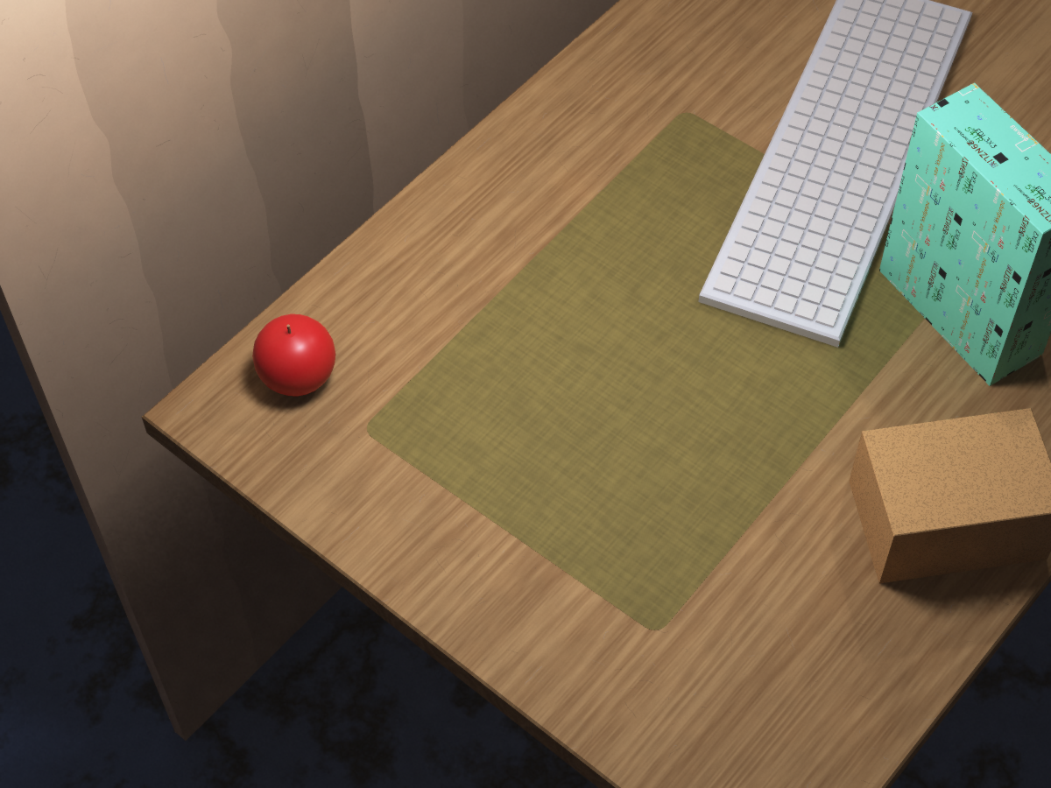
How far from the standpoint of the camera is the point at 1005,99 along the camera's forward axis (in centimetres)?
178.1

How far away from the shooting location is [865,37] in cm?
180.5

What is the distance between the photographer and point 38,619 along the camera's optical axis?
247.5cm

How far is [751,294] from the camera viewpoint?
1631 millimetres

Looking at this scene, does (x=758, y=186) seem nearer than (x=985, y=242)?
No

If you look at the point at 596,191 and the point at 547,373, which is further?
the point at 596,191

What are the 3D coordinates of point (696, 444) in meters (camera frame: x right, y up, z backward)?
(0.145, -0.043, -1.564)

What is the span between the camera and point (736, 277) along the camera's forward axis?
1644mm

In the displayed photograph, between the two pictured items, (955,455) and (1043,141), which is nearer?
(955,455)

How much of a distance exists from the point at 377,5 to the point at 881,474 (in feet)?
2.298

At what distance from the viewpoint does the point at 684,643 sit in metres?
1.460

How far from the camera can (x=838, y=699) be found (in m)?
1.432

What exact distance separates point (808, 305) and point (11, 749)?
129.3 cm

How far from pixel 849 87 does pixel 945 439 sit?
444 mm

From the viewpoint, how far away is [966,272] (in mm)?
1540

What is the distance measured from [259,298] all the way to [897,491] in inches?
29.97

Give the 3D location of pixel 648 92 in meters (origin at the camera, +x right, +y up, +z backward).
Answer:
(0.119, 0.293, -1.791)

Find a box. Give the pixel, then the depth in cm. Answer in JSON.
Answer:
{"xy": [954, 495], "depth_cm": 144.2}
